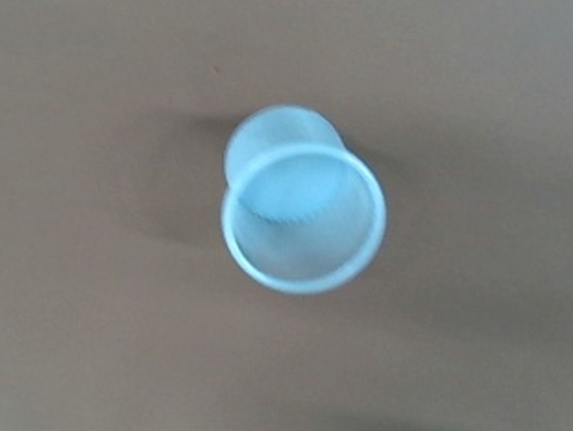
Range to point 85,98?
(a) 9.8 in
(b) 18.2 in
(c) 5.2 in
b
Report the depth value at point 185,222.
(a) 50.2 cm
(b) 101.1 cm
a
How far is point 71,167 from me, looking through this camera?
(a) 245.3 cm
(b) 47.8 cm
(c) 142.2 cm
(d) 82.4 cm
b
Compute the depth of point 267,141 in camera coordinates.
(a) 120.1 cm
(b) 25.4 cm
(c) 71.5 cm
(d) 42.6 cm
d
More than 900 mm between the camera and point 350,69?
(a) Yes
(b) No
b
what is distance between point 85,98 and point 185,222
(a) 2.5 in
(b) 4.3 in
b
